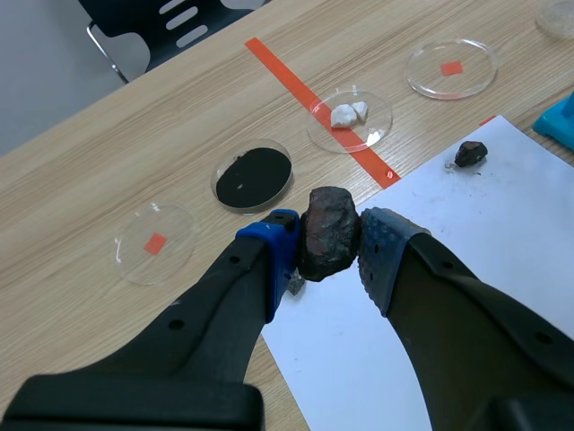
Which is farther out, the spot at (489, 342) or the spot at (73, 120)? spot at (73, 120)
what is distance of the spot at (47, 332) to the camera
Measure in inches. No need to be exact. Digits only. 13
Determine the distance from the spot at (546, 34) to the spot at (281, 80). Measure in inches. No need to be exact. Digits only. 12
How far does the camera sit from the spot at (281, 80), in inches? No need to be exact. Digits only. 17
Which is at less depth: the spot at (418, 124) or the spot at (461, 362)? spot at (461, 362)
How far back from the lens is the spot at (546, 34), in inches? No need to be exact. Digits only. 15
